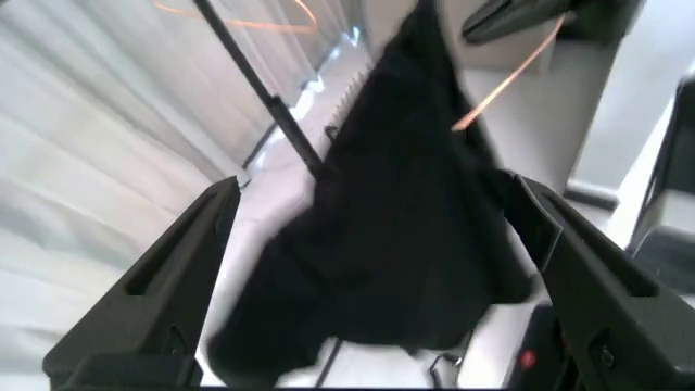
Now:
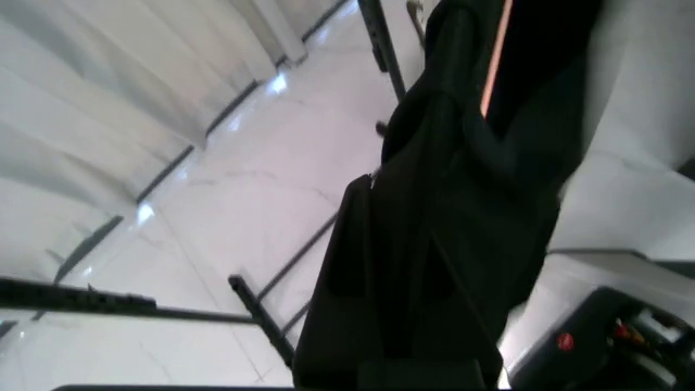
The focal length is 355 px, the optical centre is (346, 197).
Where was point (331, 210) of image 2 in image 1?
hidden
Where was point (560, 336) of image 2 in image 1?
[524, 353]
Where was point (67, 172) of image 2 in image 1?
[28, 345]
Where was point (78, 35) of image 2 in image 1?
[38, 209]
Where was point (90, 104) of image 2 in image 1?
[51, 269]
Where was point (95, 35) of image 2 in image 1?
[53, 205]
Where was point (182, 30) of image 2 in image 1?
[135, 182]
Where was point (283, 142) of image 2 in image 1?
[246, 256]
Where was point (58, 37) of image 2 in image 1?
[18, 216]
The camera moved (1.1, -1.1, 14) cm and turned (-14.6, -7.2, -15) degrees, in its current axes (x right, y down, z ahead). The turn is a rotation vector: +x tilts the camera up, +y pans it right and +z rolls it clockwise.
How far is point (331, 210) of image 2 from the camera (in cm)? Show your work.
Match in image 1: hidden, so can't triangulate
Estimated depth ≈ 118.6 cm
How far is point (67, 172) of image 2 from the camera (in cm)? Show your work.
Match in image 1: (28, 345)
Lens distortion: small
Corrected for the turn = (28, 345) rotated by (14.6, 7.2, 15) degrees = (98, 171)
Parallax in x = 98 - 67 = 31 px
Pixels from centre = 98 - 346 = -248 px
Depth = (focal length * move right - pixels from centre * move ahead) / parallax = (355 * 1.1 - (-248) * 14) / 31 = (390.5 - (-3472)) / 31 = 3862.5 / 31 = 124.6 cm
